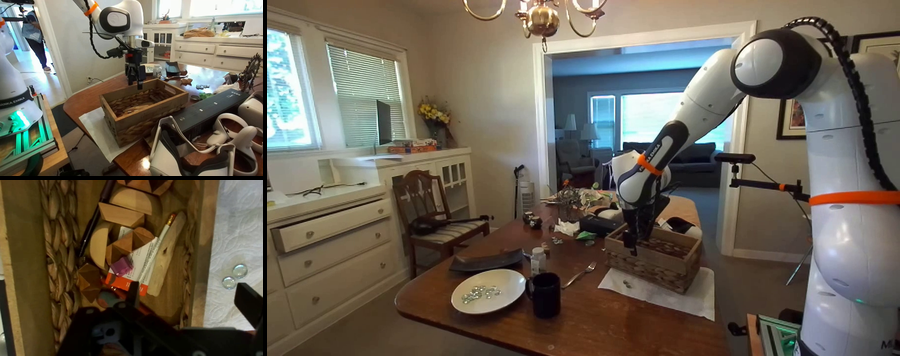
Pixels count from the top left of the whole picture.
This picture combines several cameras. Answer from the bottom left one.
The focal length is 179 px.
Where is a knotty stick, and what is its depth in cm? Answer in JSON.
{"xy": [163, 265], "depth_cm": 25.4}
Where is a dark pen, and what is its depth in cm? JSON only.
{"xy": [89, 229], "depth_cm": 25.5}
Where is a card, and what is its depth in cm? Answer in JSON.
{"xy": [140, 260], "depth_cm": 26.0}
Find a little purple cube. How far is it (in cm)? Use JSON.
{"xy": [121, 266], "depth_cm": 25.1}
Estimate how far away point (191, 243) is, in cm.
23.7
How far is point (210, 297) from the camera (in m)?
0.268
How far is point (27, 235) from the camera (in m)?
0.188
